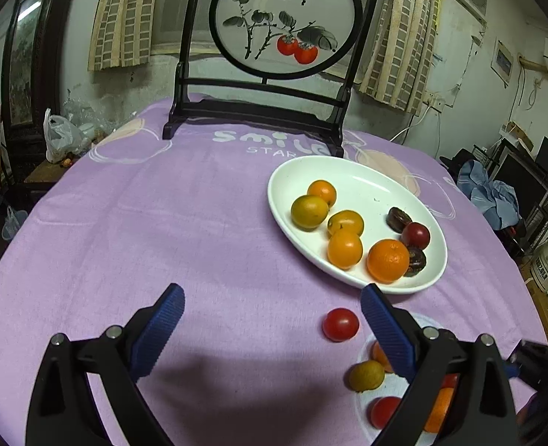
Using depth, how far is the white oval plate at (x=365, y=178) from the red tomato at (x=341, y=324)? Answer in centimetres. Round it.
Approximately 27 cm.
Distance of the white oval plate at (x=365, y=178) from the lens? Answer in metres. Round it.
Approximately 0.36 m.
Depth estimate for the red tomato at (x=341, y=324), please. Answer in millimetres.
Approximately 163 mm.
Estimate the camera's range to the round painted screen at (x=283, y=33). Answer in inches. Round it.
Approximately 13 in.
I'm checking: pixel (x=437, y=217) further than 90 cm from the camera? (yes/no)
No.
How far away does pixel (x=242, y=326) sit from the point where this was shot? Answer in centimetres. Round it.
Approximately 17 cm.
